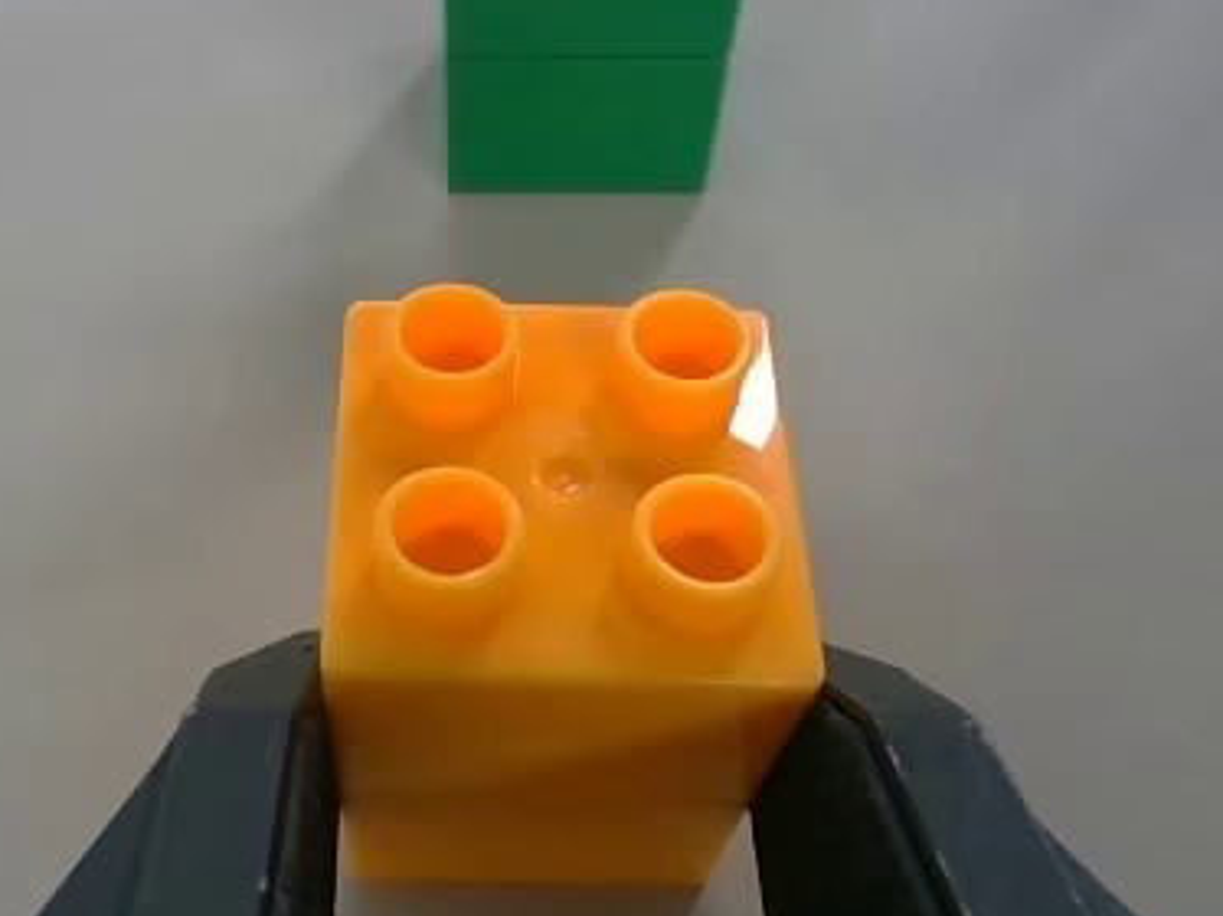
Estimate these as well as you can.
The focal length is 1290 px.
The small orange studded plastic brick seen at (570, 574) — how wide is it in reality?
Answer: 3.2 cm
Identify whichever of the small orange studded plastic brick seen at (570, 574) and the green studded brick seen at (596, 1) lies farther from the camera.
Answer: the green studded brick
